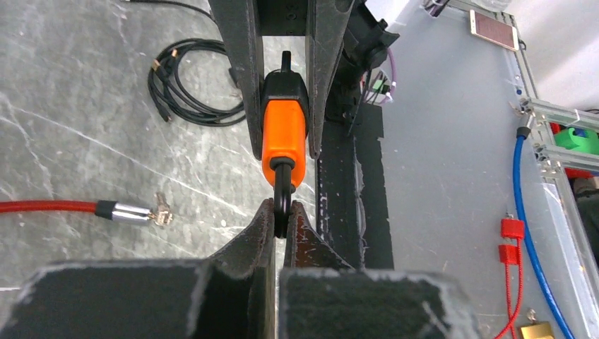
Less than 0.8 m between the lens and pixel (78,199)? yes
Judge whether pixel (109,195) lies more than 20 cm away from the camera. yes
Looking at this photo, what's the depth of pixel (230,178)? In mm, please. Looks like 441 mm.
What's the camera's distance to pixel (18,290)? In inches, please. Pixel (18,290) sits about 12.9 in away.
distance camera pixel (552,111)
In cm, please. It's about 70.2 cm away.
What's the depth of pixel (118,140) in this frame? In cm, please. Depth: 41.3 cm.
